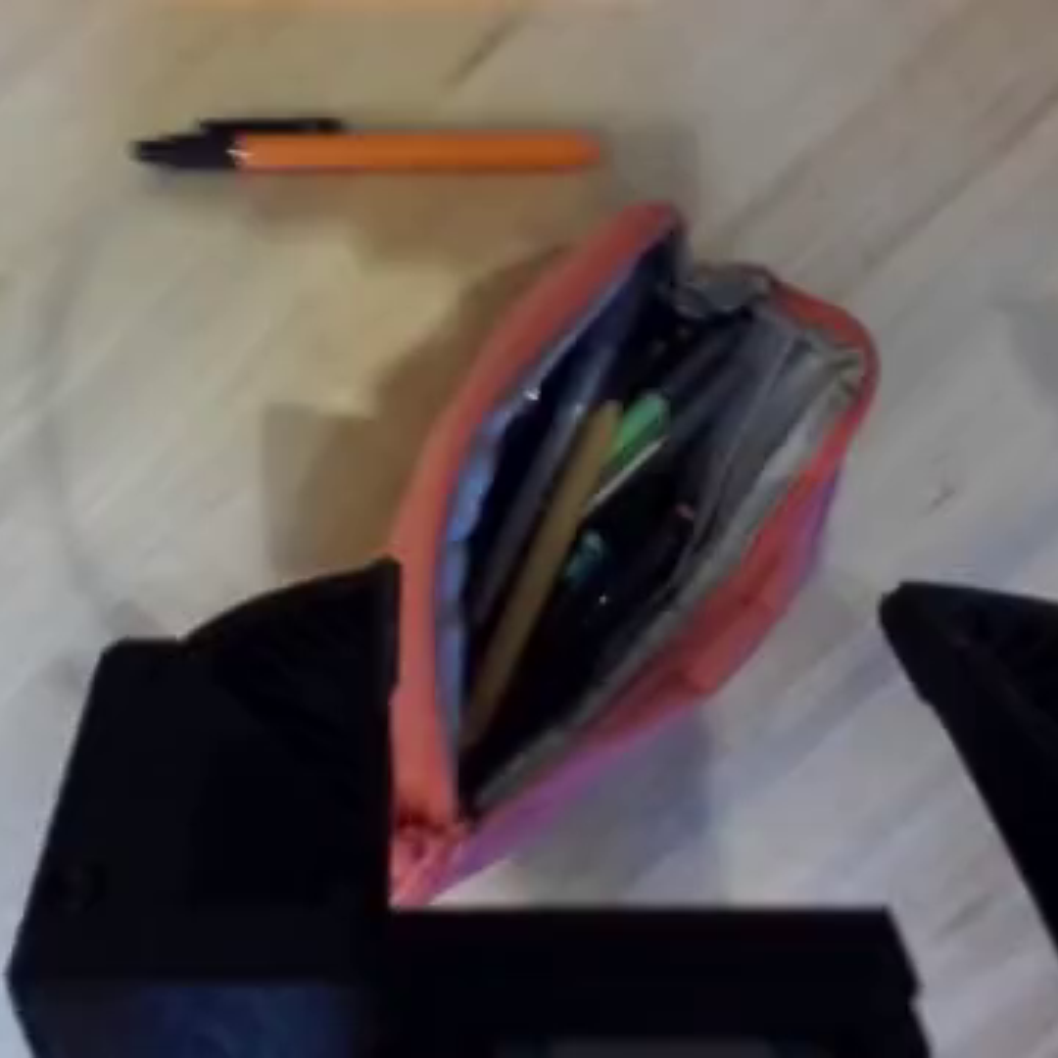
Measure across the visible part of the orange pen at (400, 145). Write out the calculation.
Physical span ≈ 13.2 cm
Edge pixels: (136, 145), (598, 145)
Span in the image = 598 - 136 = 462 px
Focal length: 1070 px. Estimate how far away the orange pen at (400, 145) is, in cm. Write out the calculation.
Depth = focal length * physical span / span in the image = 1070 * 13.2 / 462 = 30.6 cm
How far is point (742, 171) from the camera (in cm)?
31.5
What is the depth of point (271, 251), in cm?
31.8
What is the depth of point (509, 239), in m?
0.32
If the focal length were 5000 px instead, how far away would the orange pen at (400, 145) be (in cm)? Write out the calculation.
Depth = focal length * physical span / span in the image = 5000 * 13.2 / 462 = 142.9 cm
